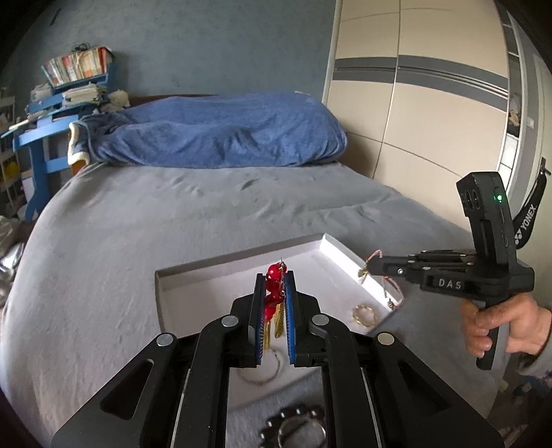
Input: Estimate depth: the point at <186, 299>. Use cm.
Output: 25 cm.
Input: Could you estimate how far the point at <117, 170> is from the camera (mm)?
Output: 657 mm.
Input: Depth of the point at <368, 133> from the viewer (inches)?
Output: 58 in.
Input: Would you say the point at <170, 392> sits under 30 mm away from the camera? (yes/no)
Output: No.
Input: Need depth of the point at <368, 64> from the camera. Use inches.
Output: 50 in.
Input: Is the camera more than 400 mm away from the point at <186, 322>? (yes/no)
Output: No.
